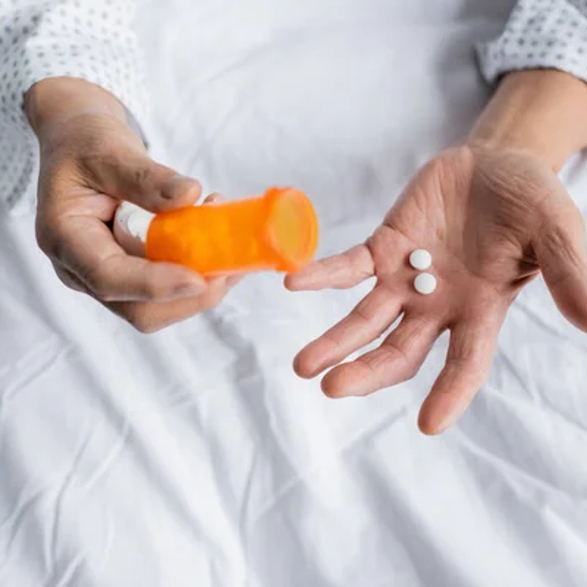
Operator: What's the minimum gripper opening that fits around the orange pill bottle, in centimetres?
Robot: 3 cm
Operator: How long is the orange pill bottle, measured along its longest visible side, in centimetres?
Robot: 8 cm
